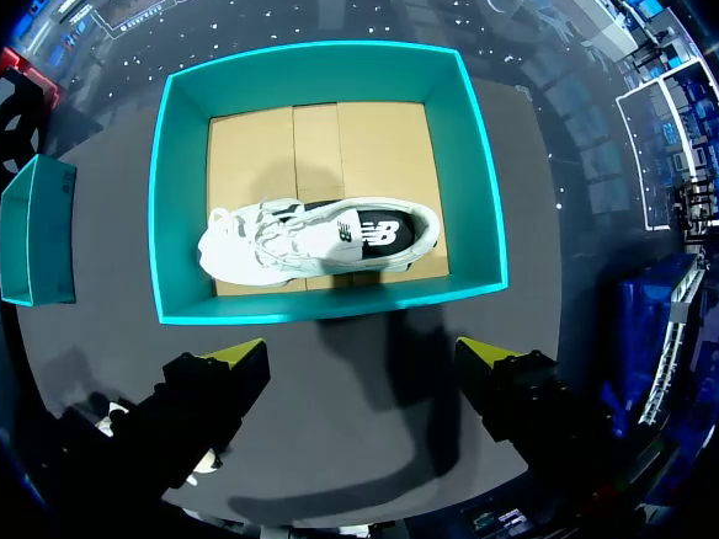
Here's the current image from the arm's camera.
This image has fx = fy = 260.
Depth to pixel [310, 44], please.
Pixel [310, 44] sits about 20.9 centimeters away.

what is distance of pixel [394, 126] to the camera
I'd estimate 35.7 centimeters.

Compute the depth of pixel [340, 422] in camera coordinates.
Estimated at 38.0 centimeters.

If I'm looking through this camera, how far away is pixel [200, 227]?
It's about 31.6 centimeters away.

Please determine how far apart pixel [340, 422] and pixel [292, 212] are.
The distance is about 33.7 centimeters.

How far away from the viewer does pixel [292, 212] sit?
The camera is 27.7 centimeters from pixel [292, 212].

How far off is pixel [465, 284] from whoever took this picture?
Roughly 26.9 centimeters.

